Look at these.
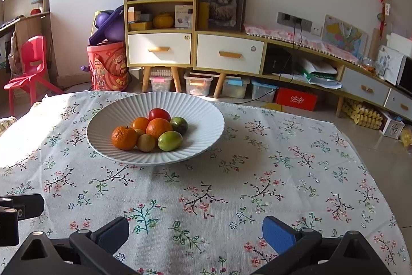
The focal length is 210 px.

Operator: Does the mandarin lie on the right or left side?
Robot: left
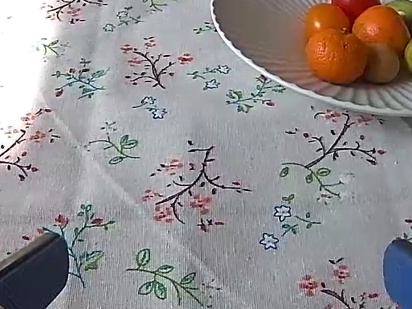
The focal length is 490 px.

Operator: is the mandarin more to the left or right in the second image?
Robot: right
